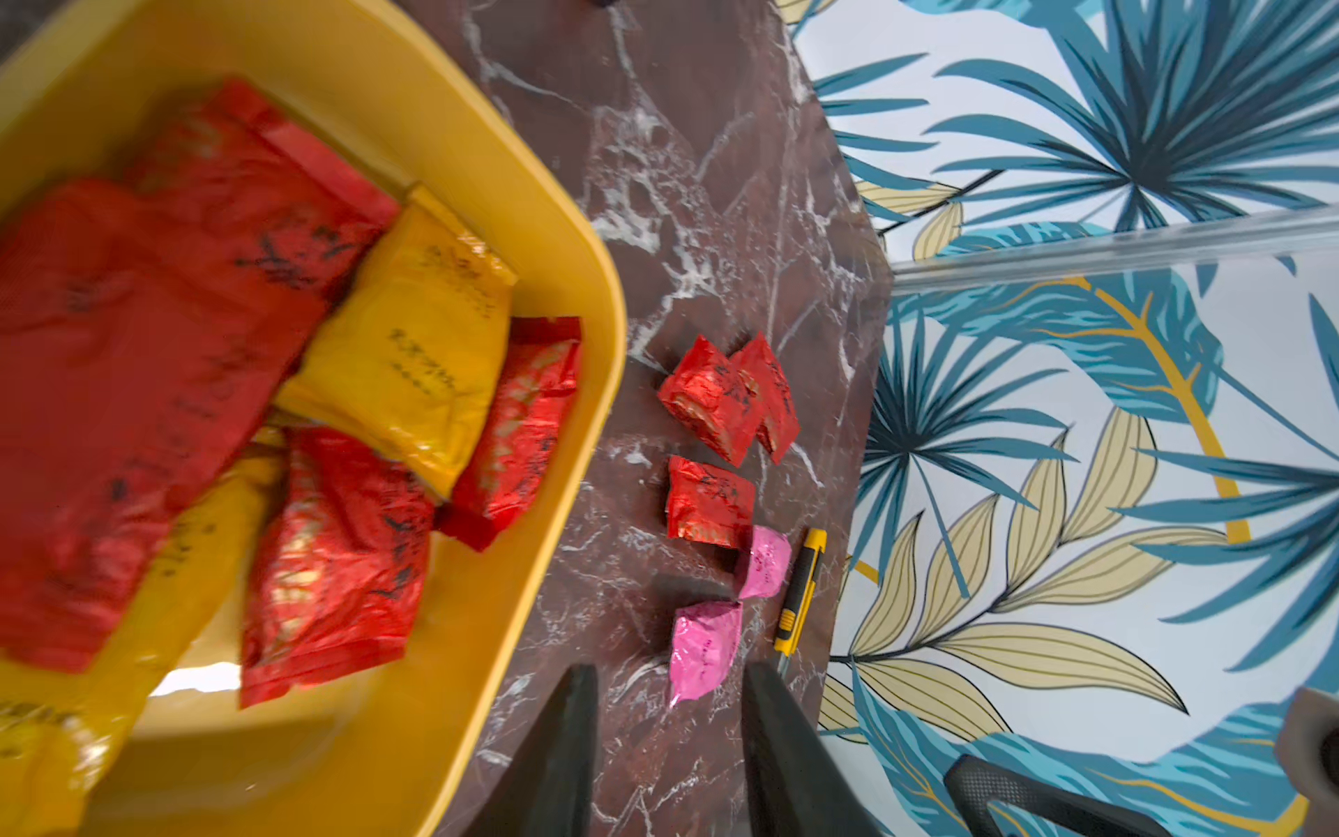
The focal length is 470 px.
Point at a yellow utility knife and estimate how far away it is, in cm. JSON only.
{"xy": [816, 542], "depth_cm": 53.0}
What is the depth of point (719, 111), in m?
0.363
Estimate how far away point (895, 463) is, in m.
0.713
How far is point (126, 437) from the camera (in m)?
0.105
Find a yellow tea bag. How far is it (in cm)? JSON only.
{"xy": [402, 361], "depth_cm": 14.6}
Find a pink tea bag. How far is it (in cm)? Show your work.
Location: (760, 568)
Edge pixels: (752, 597), (773, 530)
Size in pixels = sqrt((773 - 752)^2 + (597 - 530)^2) = 70 px
Real size ≈ 5.4 cm
Depth = focal length * real size / size in pixels = 470 * 5.4 / 70 = 36.3 cm
